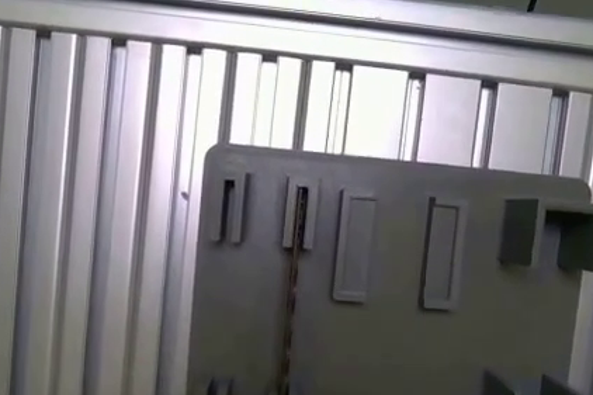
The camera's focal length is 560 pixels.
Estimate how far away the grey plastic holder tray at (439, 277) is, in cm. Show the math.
Actual size: about 20.4 cm
Edges: (191, 337), (566, 373)
Size in the image = sqrt((566 - 191)^2 + (373 - 337)^2) = 377 px
Depth = focal length * actual size / size in the image = 560 * 20.4 / 377 = 30.3 cm
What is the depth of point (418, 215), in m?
0.29
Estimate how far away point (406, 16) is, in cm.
29.1
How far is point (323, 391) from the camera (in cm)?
29.8
